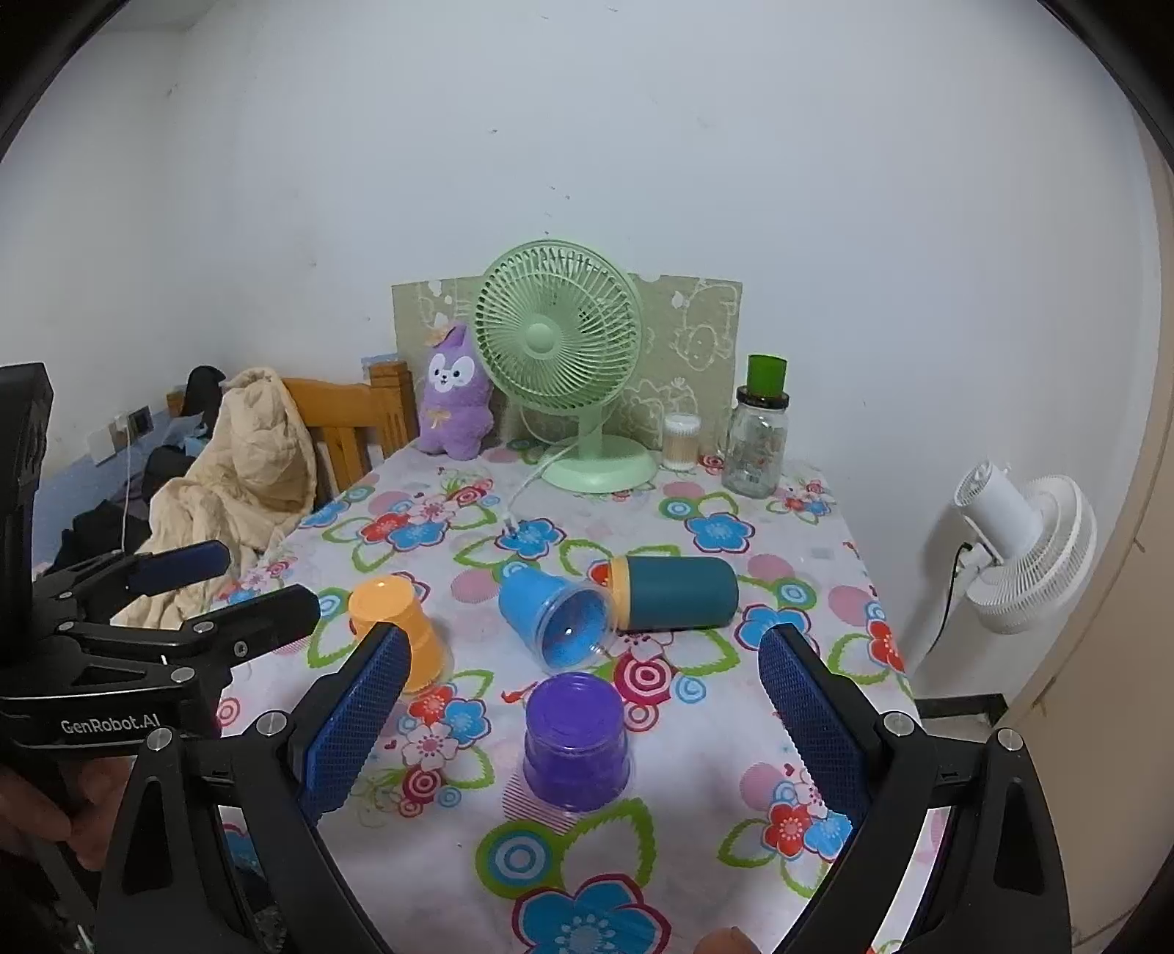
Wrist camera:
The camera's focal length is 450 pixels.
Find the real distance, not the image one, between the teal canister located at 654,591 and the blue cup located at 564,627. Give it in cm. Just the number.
7.9
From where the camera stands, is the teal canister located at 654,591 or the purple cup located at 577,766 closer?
purple cup
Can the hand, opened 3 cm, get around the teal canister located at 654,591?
No.
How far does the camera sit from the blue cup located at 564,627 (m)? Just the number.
0.362
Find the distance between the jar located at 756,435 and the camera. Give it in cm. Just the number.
55.2
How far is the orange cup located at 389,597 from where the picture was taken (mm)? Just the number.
299
